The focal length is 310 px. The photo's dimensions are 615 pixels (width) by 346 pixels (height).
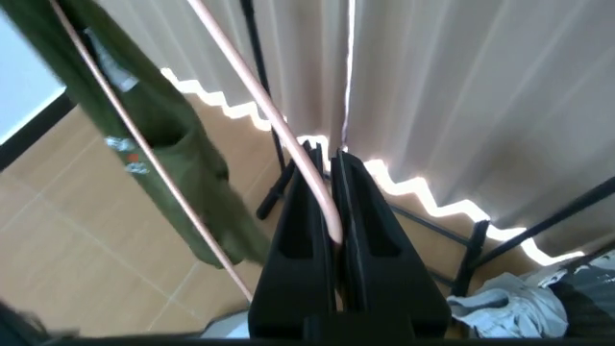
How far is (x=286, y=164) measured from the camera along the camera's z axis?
1334mm

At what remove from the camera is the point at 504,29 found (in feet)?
1.923

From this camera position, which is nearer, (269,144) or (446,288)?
(446,288)

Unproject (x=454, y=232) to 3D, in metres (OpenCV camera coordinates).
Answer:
(0.534, 0.214, 1.134)

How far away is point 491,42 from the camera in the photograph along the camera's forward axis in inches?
24.55

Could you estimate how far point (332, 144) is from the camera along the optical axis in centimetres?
116.5

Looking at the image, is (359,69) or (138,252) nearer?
(359,69)

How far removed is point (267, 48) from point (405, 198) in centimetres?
74.0

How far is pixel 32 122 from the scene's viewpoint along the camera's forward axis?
4.538 feet

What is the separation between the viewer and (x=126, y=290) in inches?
45.24

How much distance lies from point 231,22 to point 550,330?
1066 millimetres

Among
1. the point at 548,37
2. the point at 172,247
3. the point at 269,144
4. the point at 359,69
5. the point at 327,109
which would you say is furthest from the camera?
the point at 269,144

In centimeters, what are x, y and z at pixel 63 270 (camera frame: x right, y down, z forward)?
(-94.5, 37.9, 120.7)

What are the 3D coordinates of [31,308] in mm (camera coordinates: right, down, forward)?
(-1030, 508, 1159)

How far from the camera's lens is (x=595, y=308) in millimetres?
845

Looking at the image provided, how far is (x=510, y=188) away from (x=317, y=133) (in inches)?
27.46

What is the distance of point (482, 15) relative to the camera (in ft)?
1.950

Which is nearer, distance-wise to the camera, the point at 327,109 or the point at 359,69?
the point at 359,69

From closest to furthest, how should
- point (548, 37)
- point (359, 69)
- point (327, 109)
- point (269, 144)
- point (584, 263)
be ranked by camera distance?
point (548, 37) → point (584, 263) → point (359, 69) → point (327, 109) → point (269, 144)

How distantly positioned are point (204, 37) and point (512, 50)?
953 millimetres

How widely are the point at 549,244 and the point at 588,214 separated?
0.227m

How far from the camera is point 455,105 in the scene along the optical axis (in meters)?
0.794

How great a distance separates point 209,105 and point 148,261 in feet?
2.509
